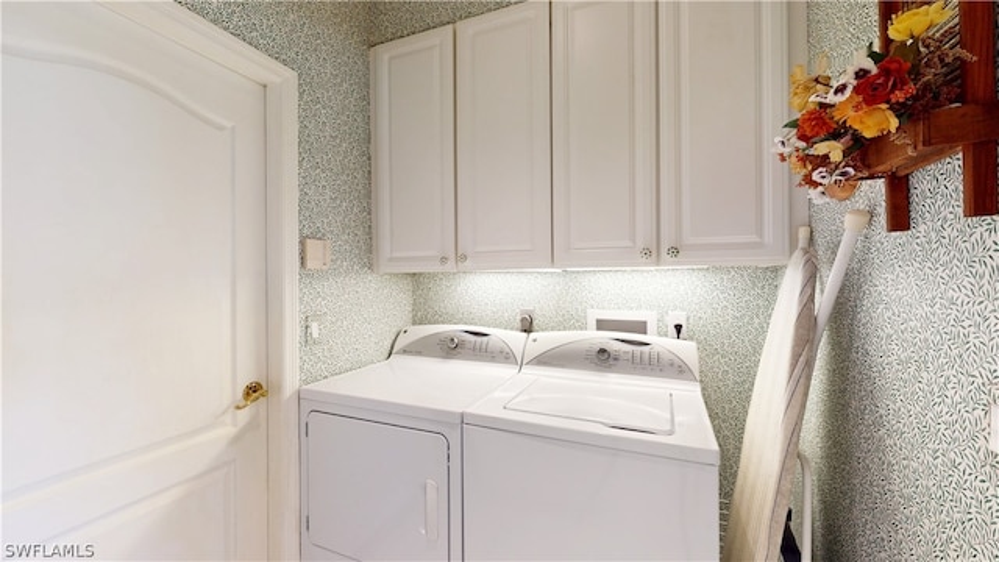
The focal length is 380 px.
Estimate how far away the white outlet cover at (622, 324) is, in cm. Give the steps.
Edges: (586, 320), (657, 323)
Real span ≈ 32.2 cm
Apparent span = sqrt((657 - 586)^2 + (323 - 320)^2) = 71 px
Depth = focal length * real span / apparent span = 380 * 32.2 / 71 = 172.3 cm
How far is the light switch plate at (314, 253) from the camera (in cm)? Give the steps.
Edges: (315, 238), (315, 270)
Real span ≈ 13.2 cm
Apparent span = 270 - 238 = 32 px
Depth = focal length * real span / apparent span = 380 * 13.2 / 32 = 156.8 cm
